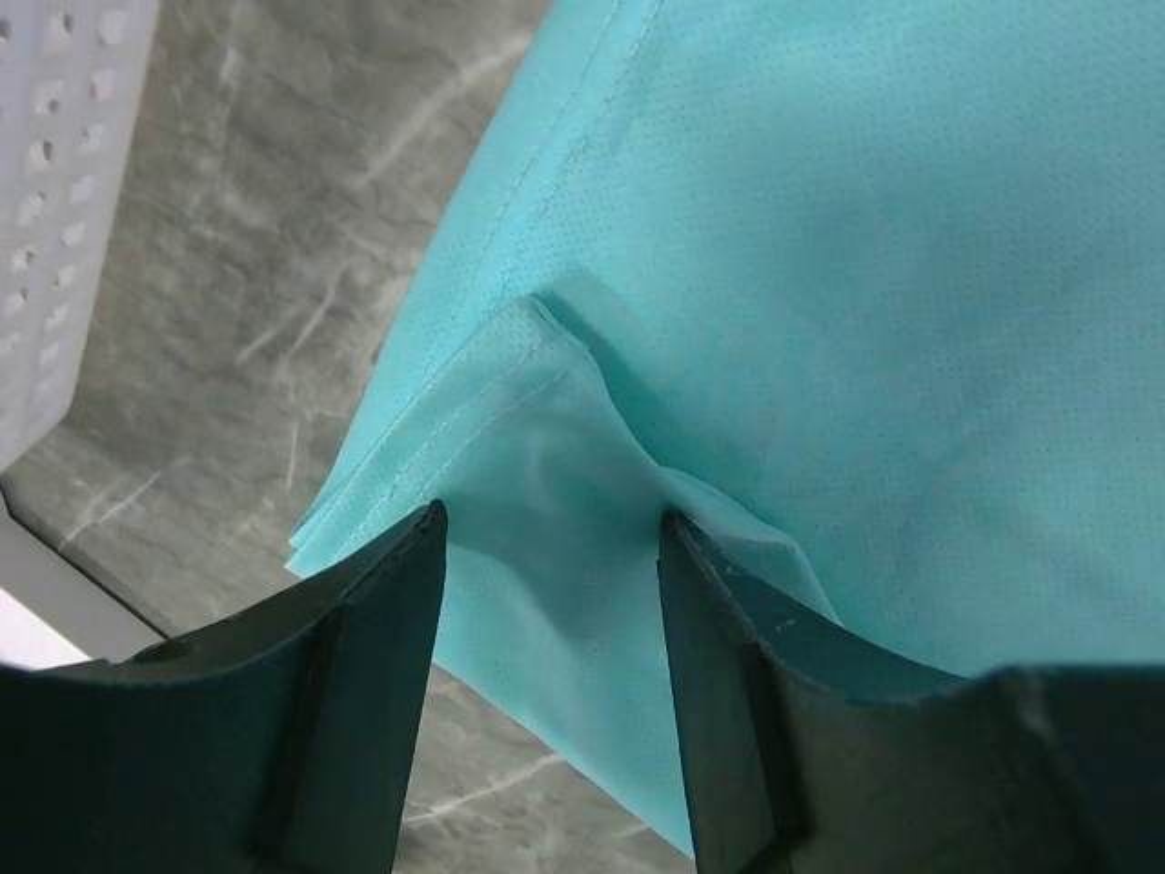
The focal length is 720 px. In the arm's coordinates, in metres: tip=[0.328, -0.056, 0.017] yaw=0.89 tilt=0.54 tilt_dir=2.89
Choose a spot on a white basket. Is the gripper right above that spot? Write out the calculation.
White basket: pixel (75, 55)
Going straight down, the gripper lands at: (561, 510)
Error right in the picture ≈ -0.075 m
Error up in the picture ≈ 0.087 m
Picture right, in the arm's axes = (cos(yaw), sin(yaw)) = (cos(0.89), sin(0.89)) = (0.629, 0.777)
Picture up, in the arm's axes = (-sin(yaw), cos(yaw)) = (-0.777, 0.629)
Move = error right * picture right + error up * picture up = -0.075 * (0.629, 0.777) + 0.087 * (-0.777, 0.629) = (-0.115, -0.004) m
Target = tip + move = (0.328, -0.056) + (-0.115, -0.004) = (0.213, -0.060) m
Length of the move = sqrt((-0.115)^2 + (-0.004)^2) = 0.115 m
Lined up (within 0.02 m)? 0.115 >= 0.02, so no
